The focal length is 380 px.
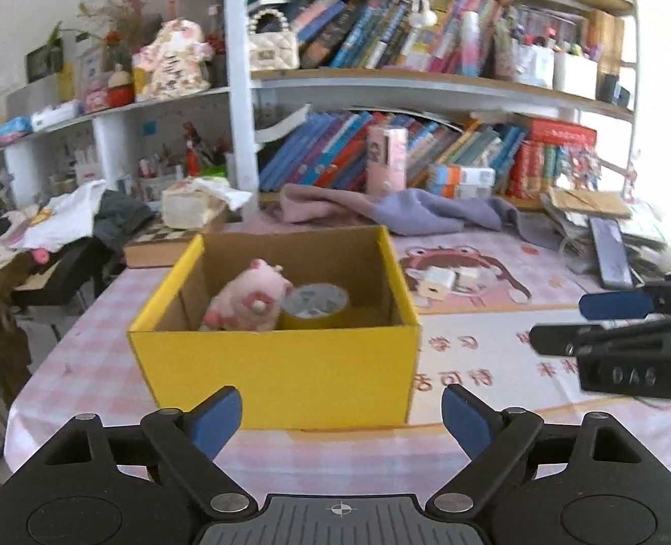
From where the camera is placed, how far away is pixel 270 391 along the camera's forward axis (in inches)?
11.97

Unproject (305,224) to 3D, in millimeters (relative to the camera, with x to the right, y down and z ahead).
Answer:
(-61, -97, 766)

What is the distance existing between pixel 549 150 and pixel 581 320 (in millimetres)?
580

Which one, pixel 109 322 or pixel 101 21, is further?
pixel 101 21

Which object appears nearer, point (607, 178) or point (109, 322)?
point (109, 322)

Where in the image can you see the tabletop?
(521,350)

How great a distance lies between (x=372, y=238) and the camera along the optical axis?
46.9 cm

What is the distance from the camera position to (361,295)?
1.643ft

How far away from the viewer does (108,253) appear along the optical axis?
75.3 cm

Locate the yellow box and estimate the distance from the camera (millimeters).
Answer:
[286,371], 293 millimeters

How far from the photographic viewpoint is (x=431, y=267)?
56.4 centimetres

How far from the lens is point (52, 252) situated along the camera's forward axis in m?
0.663

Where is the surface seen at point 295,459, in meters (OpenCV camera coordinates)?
(-0.036, 0.164, 0.307)

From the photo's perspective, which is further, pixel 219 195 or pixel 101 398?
pixel 219 195

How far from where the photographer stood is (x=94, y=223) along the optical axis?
0.709 meters

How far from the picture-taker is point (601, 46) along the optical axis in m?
0.631

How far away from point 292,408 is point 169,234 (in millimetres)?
470

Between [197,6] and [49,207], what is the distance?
0.625 m

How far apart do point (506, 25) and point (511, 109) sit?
1.027ft
